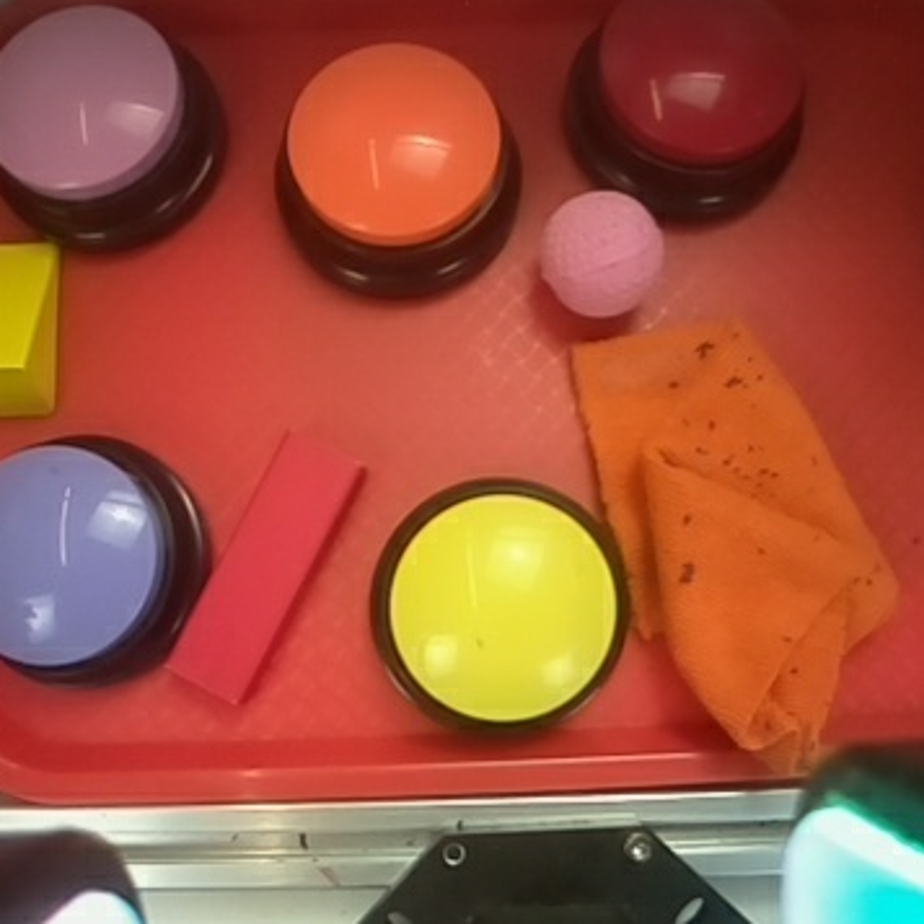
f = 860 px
Horizontally, relative to the pink button at (89, 117), is the red tray at (498, 384) left or right in the picture?
=> Right.
right or left: to end up in the horizontal centre of the frame, which way does the small pink dimpled ball at (601, 254) move?
=> Left.
Quick check: is the small pink dimpled ball at (601, 254) narrow enough for fingers that open to 1.8 cm?
=> No.
To reach the red tray at (498, 384) in this image, which way should the pink button at (89, 117) go vertically?
=> Down.
